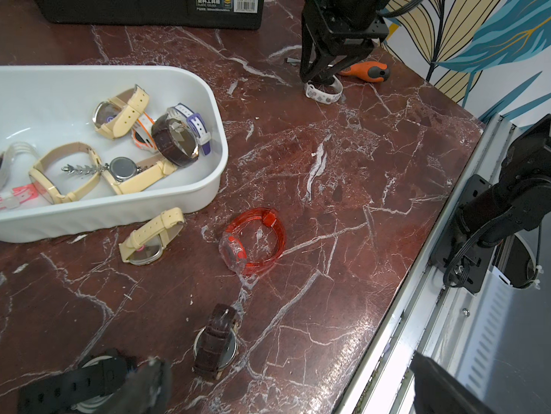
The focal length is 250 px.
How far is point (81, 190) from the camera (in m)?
0.267
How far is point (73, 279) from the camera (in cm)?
24.4
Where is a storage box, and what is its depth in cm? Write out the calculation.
Position in the image: (85, 219)
Edges: (79, 66), (79, 232)
Size in the image = 232 − 66 = 166 px
Real size ≈ 17.1 cm
Depth = focal length × real size / size in the image = 250 × 17.1 / 166 = 25.8 cm
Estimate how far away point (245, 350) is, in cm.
25.0
